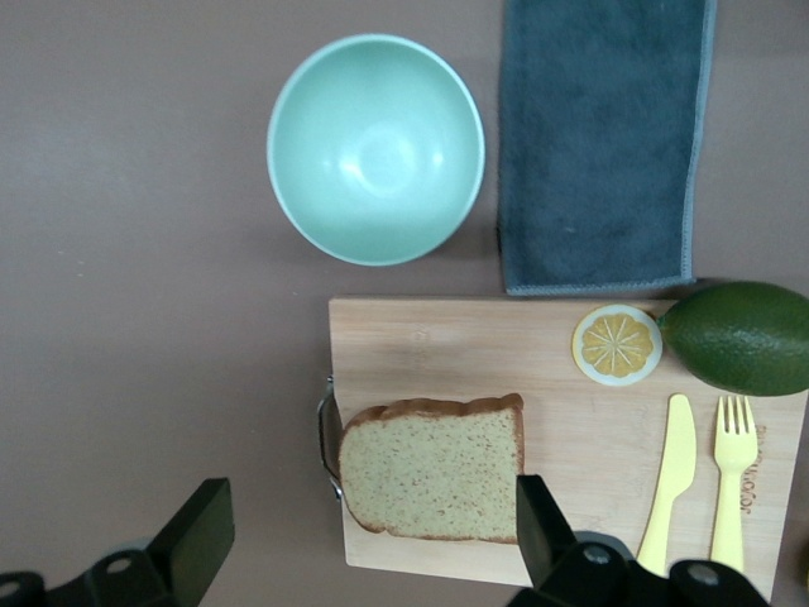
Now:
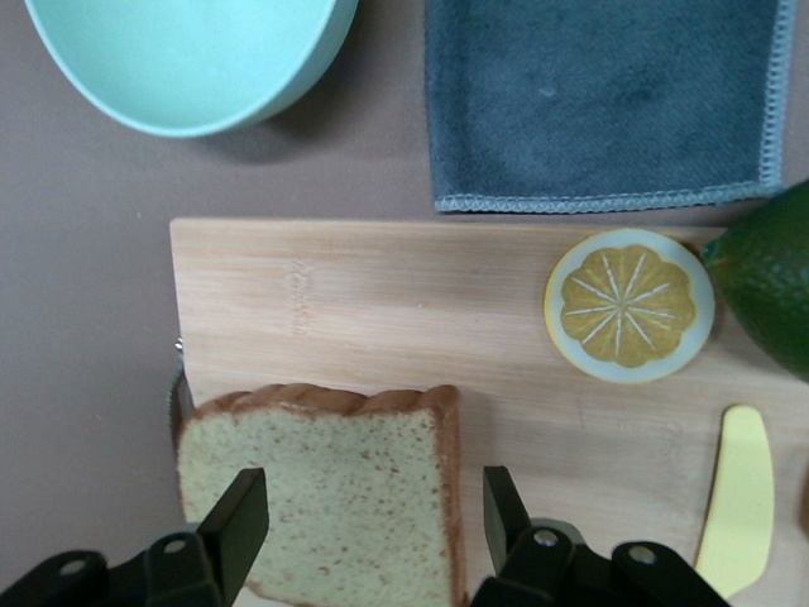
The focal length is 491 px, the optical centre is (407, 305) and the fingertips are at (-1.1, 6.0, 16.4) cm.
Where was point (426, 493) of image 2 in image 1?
[508, 457]
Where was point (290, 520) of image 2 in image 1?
[419, 483]
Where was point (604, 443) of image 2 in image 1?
[606, 419]
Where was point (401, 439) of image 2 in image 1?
[493, 427]
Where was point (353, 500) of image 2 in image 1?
[462, 466]
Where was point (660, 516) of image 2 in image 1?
[638, 458]
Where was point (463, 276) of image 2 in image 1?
[524, 330]
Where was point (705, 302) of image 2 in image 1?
[658, 342]
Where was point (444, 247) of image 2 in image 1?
[513, 315]
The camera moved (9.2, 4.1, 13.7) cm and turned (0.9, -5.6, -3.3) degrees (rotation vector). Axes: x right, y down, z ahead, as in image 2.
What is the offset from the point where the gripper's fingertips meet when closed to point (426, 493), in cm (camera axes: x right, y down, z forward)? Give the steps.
Same point in image 1: (508, 457)
Lens distortion: small
With the camera's turn undone = (508, 457) rotated by (-0.9, 5.6, 3.3) degrees = (550, 477)
Parallax in x = 550 − 426 = 124 px
Pixels from centre = 550 − 407 = 143 px
Depth = (focal length × move right − pixels from centre × move ahead) ÷ parallax = (491 × 9.2 − 143 × 13.7) ÷ 124 = (4517.2 − 1959.1) ÷ 124 = 2558.1 ÷ 124 = 20.6 cm
Right of the camera = (x − centre x) × depth ÷ focal length = (426 − 407) × 20.6 ÷ 491 = 0.8 cm
Down from the camera = (y − centre y) × depth ÷ focal length = (493 − 305) × 20.6 ÷ 491 = 7.9 cm
Offset = (right, down, depth) − fingertips = (0.8, 7.9, 20.6) − (-1.1, 6.0, 16.4) = (1.9, 1.9, 4.2) cm
Between the fingers? no
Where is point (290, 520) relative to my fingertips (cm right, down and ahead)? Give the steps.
Same point in image 1: (419, 483)
Lens distortion: small
With the camera's turn undone = (419, 483) rotated by (-0.9, 5.6, 3.3) degrees = (457, 495)
Parallax in x = 457 − 290 = 167 px
Pixels from centre = 457 − 407 = 50 px
Depth = (focal length × move right − pixels from centre × move ahead) ÷ parallax = (491 × 9.2 − 50 × 13.7) ÷ 167 = (4517.2 − 685) ÷ 167 = 3832.2 ÷ 167 = 22.9 cm
Right of the camera = (x − centre x) × depth ÷ focal length = (290 − 407) × 22.9 ÷ 491 = -5.5 cm
Down from the camera = (y − centre y) × depth ÷ focal length = (520 − 305) × 22.9 ÷ 491 = 10.0 cm
Offset = (right, down, depth) − fingertips = (-5.5, 10.0, 22.9) − (-1.1, 6.0, 16.4) = (-4.4, 4.0, 6.5) cm
Between the fingers? no
